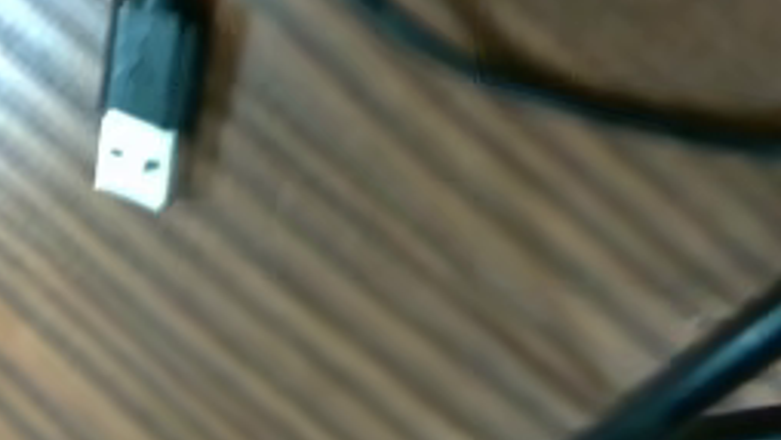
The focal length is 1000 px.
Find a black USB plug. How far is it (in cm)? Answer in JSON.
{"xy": [149, 93], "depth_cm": 14.0}
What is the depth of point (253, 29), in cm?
13.8
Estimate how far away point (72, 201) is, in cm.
16.0
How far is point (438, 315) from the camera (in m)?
0.143
